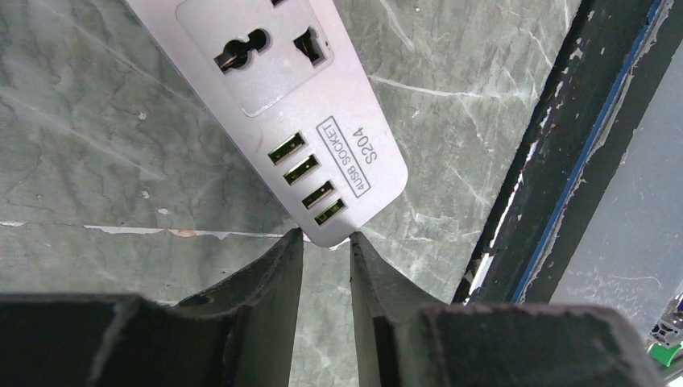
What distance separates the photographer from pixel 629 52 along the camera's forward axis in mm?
234

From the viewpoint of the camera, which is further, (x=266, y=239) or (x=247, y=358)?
(x=266, y=239)

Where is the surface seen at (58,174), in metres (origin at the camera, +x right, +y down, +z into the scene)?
(-0.093, -0.007, 0.113)

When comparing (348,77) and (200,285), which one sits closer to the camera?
(348,77)

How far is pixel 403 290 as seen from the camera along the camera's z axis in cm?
8.4

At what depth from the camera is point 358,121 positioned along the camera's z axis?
4.75 inches

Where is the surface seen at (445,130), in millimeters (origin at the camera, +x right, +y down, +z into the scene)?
(56, -35, 185)

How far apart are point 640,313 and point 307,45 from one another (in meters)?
0.598

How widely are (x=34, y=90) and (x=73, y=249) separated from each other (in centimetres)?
5.5

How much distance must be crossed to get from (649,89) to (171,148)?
1.076ft

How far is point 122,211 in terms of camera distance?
127 millimetres

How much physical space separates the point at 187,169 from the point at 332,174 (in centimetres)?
5.6

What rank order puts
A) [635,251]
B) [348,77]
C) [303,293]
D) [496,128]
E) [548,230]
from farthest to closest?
1. [635,251]
2. [548,230]
3. [496,128]
4. [303,293]
5. [348,77]

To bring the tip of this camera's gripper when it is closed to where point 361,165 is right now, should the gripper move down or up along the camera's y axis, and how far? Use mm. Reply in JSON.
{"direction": "up", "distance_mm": 28}

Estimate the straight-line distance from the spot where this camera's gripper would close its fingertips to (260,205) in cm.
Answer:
3.2

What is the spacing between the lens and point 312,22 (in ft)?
0.331

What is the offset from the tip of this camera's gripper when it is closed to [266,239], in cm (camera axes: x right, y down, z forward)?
(-2.8, 0.2, 1.0)

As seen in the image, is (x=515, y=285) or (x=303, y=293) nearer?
(x=303, y=293)

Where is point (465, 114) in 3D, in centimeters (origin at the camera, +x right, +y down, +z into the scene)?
(6.7, -4.4, 18.7)

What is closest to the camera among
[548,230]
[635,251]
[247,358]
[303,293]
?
[247,358]

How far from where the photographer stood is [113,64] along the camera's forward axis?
109 mm

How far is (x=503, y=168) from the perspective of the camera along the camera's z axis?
0.221 meters

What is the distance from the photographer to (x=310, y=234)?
13.4 cm

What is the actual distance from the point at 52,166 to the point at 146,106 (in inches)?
1.38

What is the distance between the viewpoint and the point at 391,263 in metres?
0.205

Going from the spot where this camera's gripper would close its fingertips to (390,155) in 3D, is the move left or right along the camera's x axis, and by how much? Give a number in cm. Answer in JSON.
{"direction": "right", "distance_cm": 2.5}

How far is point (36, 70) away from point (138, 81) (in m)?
0.026
